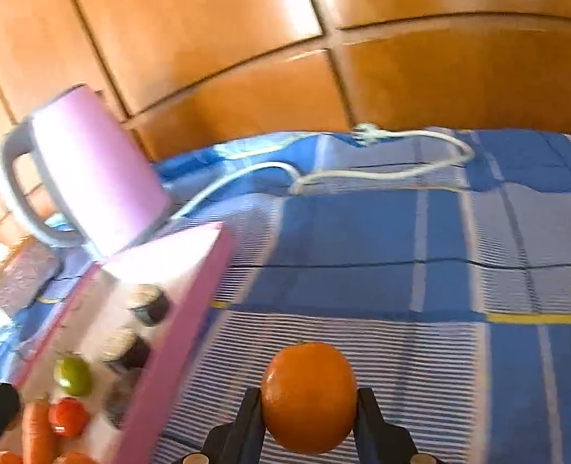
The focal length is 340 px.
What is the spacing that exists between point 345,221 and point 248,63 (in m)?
0.32

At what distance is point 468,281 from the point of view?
0.658 ft

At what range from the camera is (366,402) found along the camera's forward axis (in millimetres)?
97

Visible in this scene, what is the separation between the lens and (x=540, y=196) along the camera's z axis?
0.805 ft

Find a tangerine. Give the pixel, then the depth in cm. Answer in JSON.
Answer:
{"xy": [309, 397], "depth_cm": 9.5}

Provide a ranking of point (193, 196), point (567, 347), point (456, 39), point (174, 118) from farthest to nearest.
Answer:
point (174, 118) → point (193, 196) → point (456, 39) → point (567, 347)

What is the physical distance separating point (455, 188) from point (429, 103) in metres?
0.19

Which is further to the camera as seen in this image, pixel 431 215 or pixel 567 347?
pixel 431 215

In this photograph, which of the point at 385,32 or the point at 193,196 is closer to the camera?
the point at 385,32

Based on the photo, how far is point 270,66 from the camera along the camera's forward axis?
46.2cm

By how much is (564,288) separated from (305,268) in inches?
7.64

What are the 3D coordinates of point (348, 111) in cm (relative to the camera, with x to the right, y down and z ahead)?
(8.8, -17.9, 46.9)

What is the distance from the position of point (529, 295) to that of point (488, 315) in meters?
0.03

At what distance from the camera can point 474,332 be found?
0.17m

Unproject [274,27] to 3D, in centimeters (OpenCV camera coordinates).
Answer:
(-2.0, -29.4, 42.2)

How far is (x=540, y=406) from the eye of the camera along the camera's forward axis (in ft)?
0.37

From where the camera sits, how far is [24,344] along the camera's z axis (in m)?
0.35

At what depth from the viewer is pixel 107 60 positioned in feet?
1.68

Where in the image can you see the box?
[174,307]

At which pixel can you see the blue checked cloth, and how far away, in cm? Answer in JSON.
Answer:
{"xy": [510, 274], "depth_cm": 19.2}
